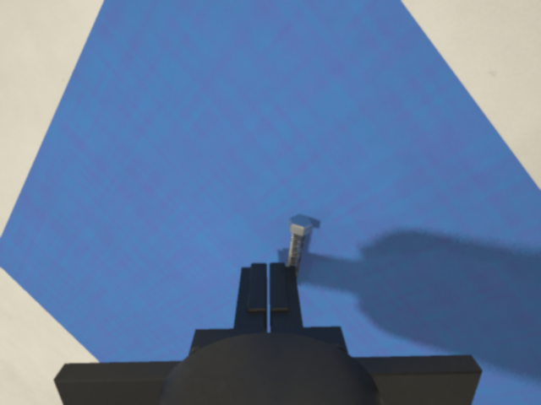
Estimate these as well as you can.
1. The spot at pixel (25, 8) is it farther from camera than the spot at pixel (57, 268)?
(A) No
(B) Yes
A
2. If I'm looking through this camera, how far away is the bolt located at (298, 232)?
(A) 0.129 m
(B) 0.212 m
A
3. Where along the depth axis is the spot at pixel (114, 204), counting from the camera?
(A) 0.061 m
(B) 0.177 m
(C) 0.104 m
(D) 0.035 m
B
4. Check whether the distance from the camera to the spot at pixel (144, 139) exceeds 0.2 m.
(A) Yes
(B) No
B
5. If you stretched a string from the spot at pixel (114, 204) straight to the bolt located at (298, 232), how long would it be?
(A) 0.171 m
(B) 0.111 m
B
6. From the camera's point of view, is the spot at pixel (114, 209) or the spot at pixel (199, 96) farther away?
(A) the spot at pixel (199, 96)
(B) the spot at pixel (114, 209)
B
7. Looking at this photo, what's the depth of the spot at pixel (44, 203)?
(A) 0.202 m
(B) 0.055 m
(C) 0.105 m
A
